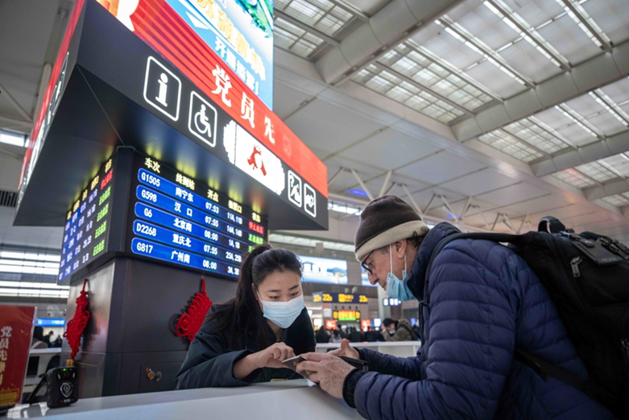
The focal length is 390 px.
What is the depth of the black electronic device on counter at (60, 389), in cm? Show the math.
Edge pixels: (62, 367), (62, 407)
Actual size ≈ 9.0 cm
Size in the image = 407 − 367 = 40 px
Depth = focal length × actual size / size in the image = 390 × 9.0 / 40 = 87.8 cm
